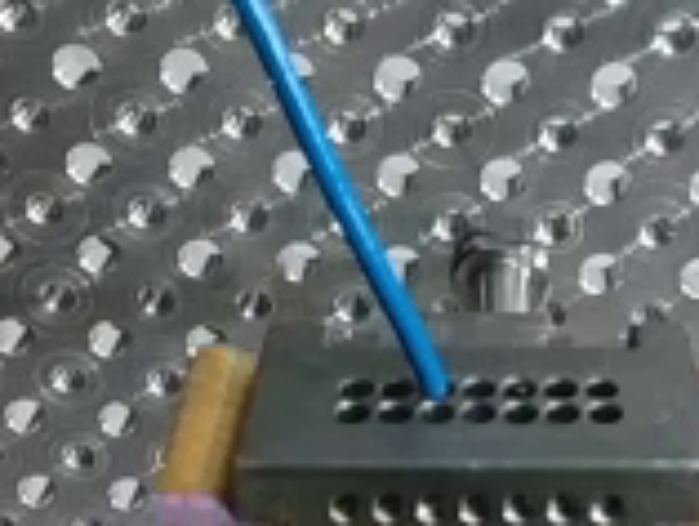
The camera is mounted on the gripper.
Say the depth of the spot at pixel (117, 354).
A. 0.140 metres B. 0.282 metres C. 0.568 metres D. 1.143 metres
B

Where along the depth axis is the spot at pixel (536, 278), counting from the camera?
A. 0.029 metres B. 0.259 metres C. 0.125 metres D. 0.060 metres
B

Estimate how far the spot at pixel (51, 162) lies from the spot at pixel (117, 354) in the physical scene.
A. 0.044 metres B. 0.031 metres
A

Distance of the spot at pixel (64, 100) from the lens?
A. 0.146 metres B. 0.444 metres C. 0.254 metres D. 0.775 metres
C

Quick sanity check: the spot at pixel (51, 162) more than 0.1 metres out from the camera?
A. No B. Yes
B

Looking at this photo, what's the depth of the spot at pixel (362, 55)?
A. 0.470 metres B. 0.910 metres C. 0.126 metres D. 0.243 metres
D

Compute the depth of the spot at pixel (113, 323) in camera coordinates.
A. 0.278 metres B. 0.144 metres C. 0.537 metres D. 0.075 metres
A

